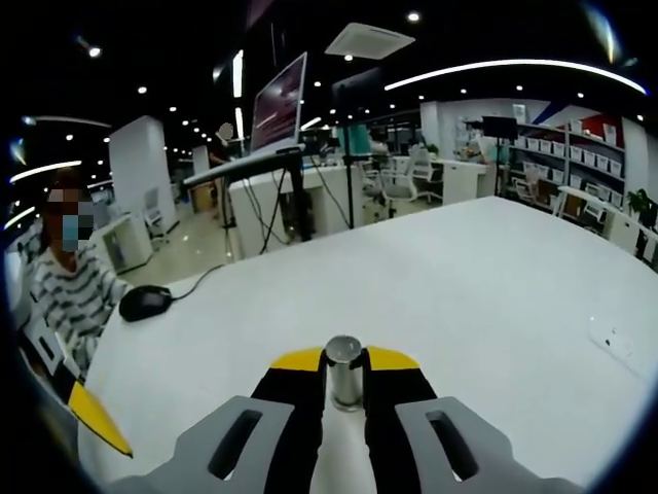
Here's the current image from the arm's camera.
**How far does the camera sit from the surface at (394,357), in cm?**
9.2 cm

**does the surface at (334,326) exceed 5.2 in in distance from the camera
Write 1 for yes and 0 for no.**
1

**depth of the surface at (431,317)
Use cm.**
20.4 cm

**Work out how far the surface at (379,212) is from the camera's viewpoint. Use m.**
2.555 m

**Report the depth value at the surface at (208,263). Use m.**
2.039 m

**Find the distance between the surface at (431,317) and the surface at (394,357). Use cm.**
13.3 cm

